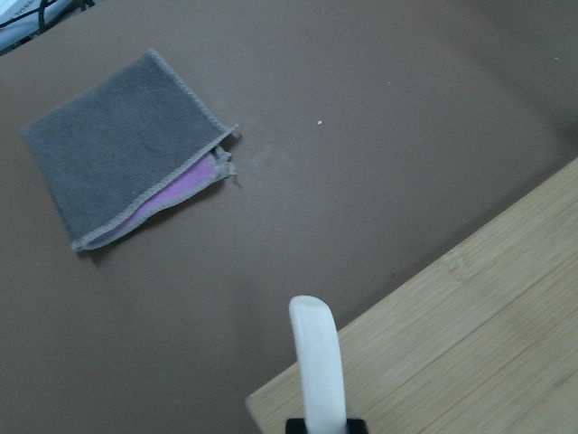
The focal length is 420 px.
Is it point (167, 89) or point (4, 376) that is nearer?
point (4, 376)

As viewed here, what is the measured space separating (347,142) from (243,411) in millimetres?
189

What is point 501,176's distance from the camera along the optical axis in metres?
0.279

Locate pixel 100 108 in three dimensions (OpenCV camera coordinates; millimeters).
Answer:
(-144, -82, 318)

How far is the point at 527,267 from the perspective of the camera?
0.239 m

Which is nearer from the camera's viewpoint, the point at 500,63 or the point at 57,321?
the point at 57,321

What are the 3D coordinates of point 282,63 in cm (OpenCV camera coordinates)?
(-0.6, -12.1, 33.3)

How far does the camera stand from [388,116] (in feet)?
1.002

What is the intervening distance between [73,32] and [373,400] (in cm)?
38.0

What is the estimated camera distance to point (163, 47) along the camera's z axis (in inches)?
13.81

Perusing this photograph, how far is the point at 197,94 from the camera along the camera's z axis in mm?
329

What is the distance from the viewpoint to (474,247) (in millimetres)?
246

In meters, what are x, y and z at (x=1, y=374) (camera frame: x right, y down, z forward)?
(-0.181, 0.100, 0.260)

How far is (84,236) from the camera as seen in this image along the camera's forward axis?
274 millimetres

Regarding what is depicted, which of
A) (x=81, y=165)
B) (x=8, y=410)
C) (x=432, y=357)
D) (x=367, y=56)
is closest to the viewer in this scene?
(x=432, y=357)

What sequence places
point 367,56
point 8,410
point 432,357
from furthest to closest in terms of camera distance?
point 367,56, point 8,410, point 432,357

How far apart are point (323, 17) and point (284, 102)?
8.9 centimetres

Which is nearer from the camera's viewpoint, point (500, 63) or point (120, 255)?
point (120, 255)

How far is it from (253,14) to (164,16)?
0.257 feet

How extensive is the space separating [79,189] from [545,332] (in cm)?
30.3

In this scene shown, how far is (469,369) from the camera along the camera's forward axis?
22.2 cm

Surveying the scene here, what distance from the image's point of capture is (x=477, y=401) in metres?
0.216

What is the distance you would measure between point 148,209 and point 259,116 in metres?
0.107
